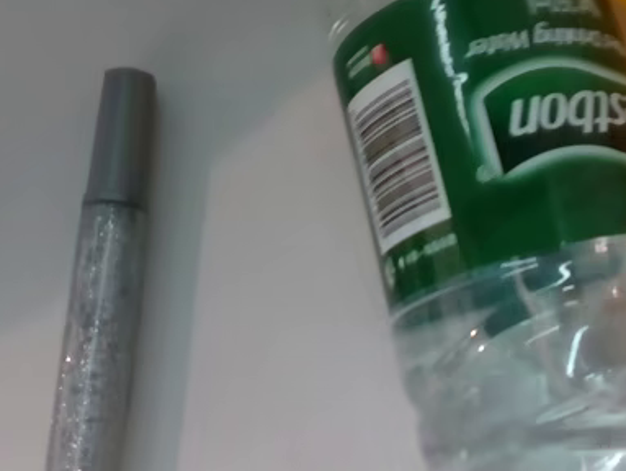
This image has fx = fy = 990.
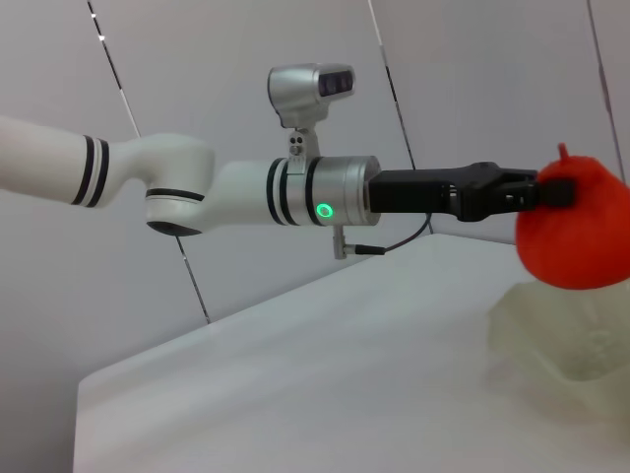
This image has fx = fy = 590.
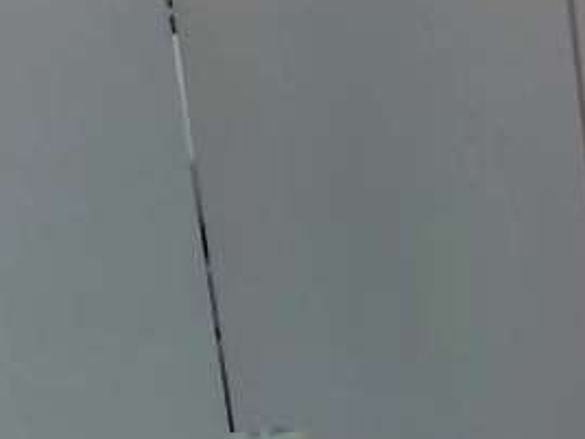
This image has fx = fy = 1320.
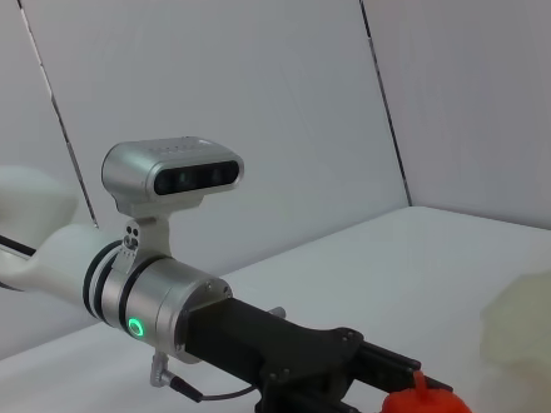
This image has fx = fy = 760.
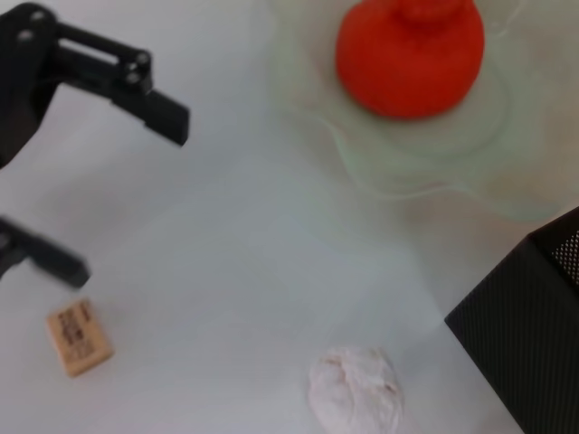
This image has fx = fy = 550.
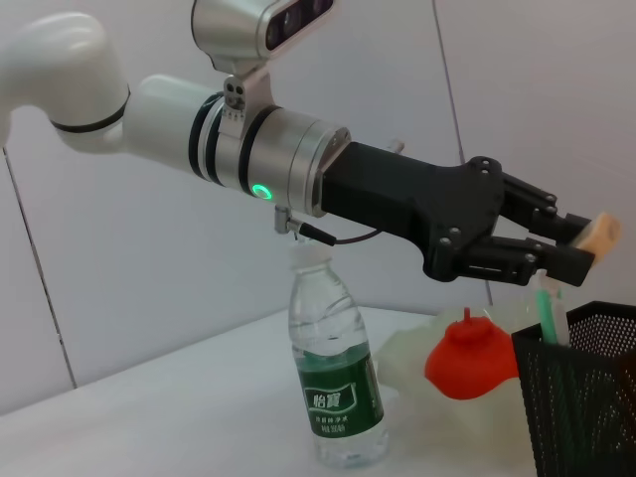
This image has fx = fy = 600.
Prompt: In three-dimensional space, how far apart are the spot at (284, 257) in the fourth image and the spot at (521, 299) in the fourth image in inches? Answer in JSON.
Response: {"result_in": 17.7}

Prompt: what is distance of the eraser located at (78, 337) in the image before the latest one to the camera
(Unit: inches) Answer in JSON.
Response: {"result_in": 10.6}

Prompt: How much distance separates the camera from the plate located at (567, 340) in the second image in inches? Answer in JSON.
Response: {"result_in": 19.4}

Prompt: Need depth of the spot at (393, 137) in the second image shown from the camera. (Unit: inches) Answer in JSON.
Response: {"result_in": 39.4}

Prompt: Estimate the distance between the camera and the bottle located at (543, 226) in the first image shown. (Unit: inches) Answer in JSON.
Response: {"result_in": 6.5}

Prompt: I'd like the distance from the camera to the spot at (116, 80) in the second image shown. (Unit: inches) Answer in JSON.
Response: {"result_in": 33.8}

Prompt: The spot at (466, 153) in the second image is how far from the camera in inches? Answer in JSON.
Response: {"result_in": 34.6}

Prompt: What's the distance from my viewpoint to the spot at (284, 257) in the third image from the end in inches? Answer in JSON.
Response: {"result_in": 37.0}

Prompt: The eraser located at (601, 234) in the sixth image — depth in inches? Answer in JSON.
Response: {"result_in": 14.0}

